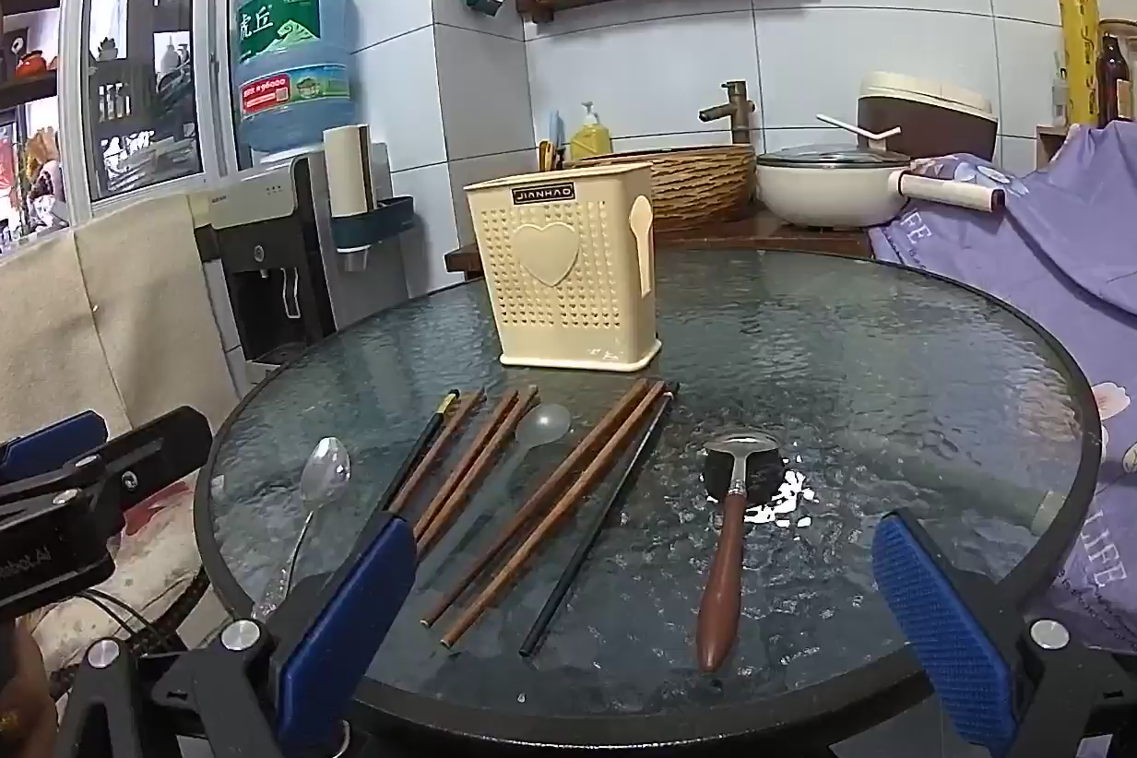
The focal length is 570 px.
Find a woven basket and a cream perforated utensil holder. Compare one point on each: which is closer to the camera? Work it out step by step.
Woven basket: pixel (700, 185), depth ≈ 96.8 cm
Cream perforated utensil holder: pixel (562, 239), depth ≈ 41.9 cm
Depths: 41.9 < 96.8
Answer: cream perforated utensil holder
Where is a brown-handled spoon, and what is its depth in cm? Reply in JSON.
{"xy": [721, 593], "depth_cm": 20.3}
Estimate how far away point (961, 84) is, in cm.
107.9
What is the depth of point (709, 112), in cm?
114.7
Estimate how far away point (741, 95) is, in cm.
116.8
